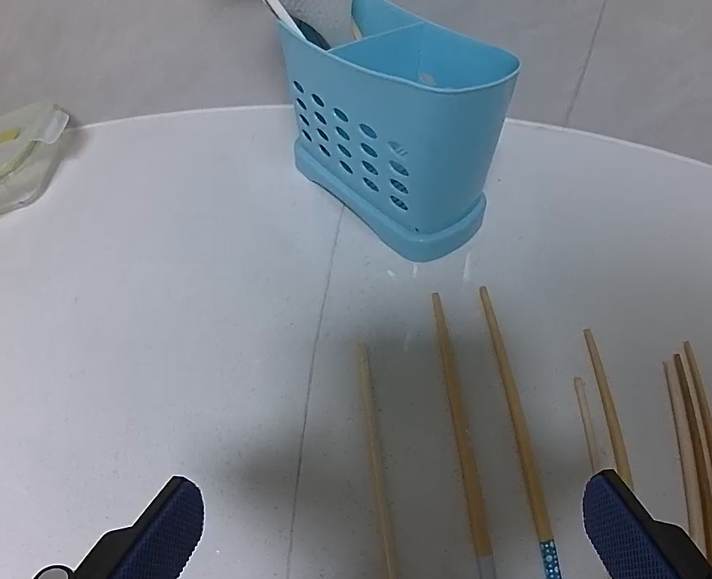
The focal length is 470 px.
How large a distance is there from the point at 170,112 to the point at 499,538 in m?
0.48

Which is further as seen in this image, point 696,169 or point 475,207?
point 696,169

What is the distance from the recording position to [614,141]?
1.350 feet

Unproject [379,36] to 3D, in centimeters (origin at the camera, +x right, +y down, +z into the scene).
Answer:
(1.2, -16.1, 26.8)

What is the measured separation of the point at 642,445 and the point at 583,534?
0.07 meters

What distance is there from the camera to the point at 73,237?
35.5 centimetres

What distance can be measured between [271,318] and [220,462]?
3.81 inches

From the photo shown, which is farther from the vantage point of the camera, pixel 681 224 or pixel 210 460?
pixel 681 224

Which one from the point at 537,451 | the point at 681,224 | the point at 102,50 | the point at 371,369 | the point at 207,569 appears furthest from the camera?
the point at 102,50

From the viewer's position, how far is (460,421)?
253mm

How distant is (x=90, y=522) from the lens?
22.2cm

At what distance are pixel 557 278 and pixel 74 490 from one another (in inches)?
13.83

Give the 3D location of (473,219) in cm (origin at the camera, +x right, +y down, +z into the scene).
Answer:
(8.0, -5.0, 31.8)

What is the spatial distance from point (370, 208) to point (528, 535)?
0.760 feet

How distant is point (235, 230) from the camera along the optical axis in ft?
1.13

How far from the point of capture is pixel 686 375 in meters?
0.26

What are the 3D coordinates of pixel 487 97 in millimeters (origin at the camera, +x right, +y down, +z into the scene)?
(65, -101, 223)

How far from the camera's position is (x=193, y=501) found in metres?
0.10

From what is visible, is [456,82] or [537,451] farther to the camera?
[456,82]

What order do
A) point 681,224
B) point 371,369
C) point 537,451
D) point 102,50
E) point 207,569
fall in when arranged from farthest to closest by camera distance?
1. point 102,50
2. point 681,224
3. point 371,369
4. point 537,451
5. point 207,569

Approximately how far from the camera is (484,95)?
220mm

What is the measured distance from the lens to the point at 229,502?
0.23 m

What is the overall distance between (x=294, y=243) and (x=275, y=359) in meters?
0.09
